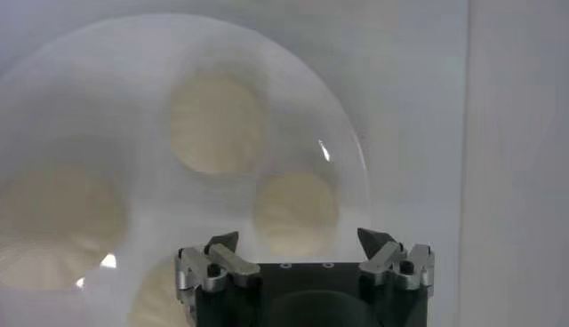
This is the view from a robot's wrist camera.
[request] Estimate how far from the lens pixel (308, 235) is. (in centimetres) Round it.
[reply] 28
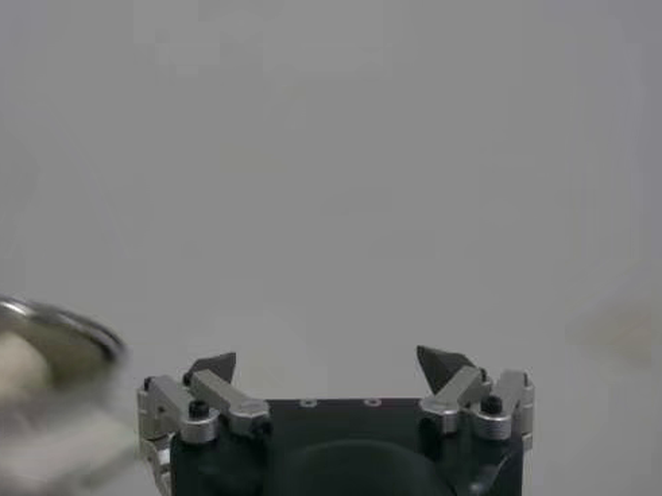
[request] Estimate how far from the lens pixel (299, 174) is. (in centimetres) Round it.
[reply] 60
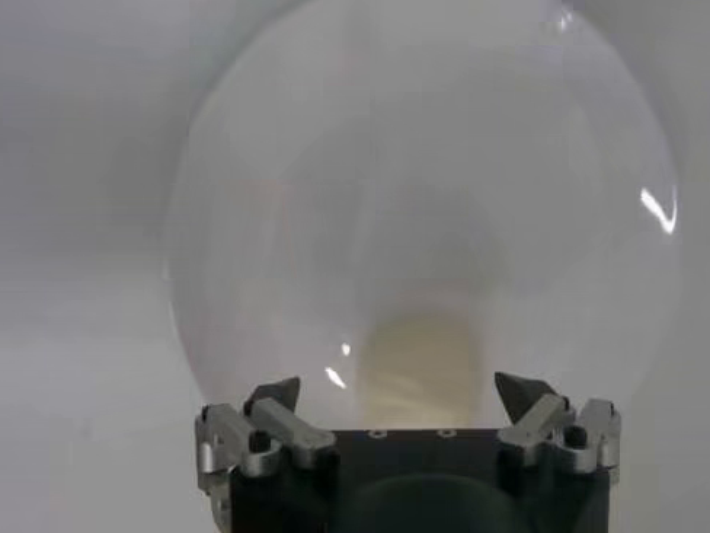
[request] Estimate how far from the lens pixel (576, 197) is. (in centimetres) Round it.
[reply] 30
